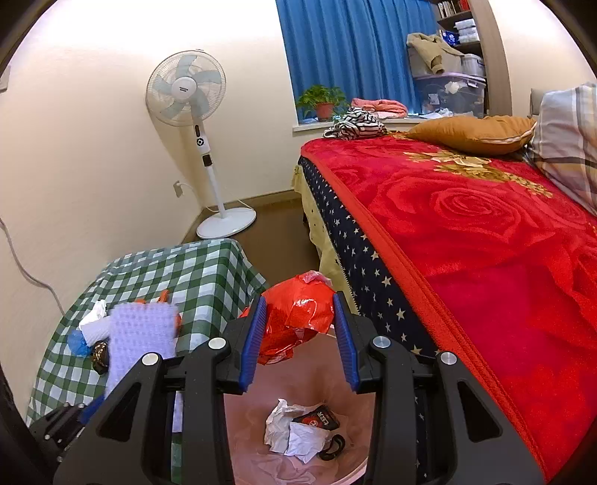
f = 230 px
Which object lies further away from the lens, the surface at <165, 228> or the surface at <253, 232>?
surface at <253, 232>
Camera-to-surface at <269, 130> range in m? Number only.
1.3
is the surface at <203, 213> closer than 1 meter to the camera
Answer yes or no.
no
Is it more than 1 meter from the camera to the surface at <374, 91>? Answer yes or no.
yes
